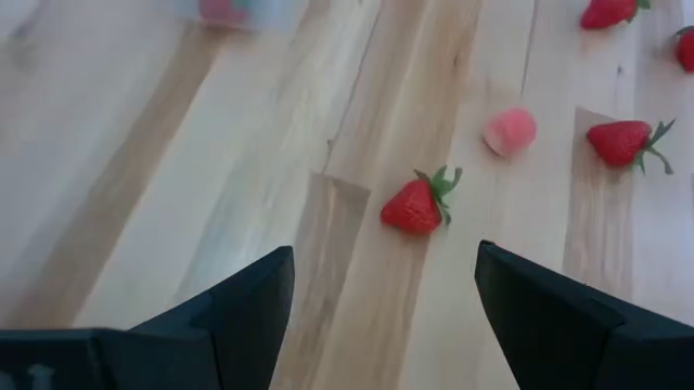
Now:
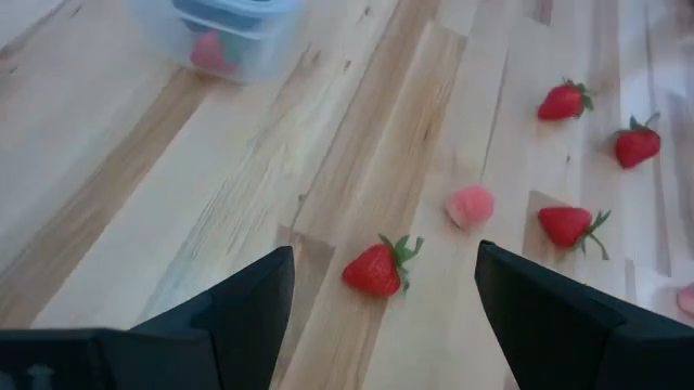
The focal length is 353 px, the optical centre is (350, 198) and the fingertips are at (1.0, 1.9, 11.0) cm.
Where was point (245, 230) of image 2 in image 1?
[277, 181]
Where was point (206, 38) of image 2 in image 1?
out of view
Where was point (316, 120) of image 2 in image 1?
[336, 61]
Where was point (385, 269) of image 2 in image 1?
[424, 205]
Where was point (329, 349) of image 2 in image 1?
[374, 290]
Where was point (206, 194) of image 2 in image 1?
[234, 150]
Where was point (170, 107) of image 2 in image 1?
[187, 66]
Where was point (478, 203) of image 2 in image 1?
[519, 127]
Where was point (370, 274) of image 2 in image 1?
[408, 213]
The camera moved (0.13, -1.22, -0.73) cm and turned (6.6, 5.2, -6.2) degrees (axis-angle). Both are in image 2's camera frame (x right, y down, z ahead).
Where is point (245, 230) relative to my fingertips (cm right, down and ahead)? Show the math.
Match in image 1: (277, 181)
Lens distortion: small
Without the rotation = (277, 181) rotated by (-6.6, -5.2, 6.2) degrees = (243, 212)
Shift in y = 212 - 230 = -18 px
Pixels from centre = 212 - 198 = 14 px
Depth = (focal length * move down - pixels from centre * move ahead) / shift = (353 * (-1.22) - 14 * (-0.73)) / (-18) = (-430.66 - (-10.22)) / (-18) = -420.44 / (-18) = 23.4 cm
Right of the camera = (x - centre x) * depth / focal length = (245 - 350) * 23.4 / 353 = -7.0 cm
Down from the camera = (y - centre y) * depth / focal length = (230 - 198) * 23.4 / 353 = 2.1 cm
From the fingertips = (right, down, depth) - fingertips = (-7.0, 2.1, 23.4) - (1.0, 1.9, 11.0) = (-8.0, 0.2, 12.4) cm
Would closing now pinch that exact spot? no
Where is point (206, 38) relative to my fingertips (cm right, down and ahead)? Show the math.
Match in image 1: out of view, so can't triangulate
Estimated depth ≈ 22.3 cm
Right of the camera ≈ -9.2 cm
Down from the camera ≈ -10.3 cm
From the fingertips = (right, down, depth) - fingertips = (-9.2, -10.3, 22.3) - (1.0, 1.9, 11.0) = (-10.2, -12.2, 11.3) cm
Would closing now pinch that exact spot? no
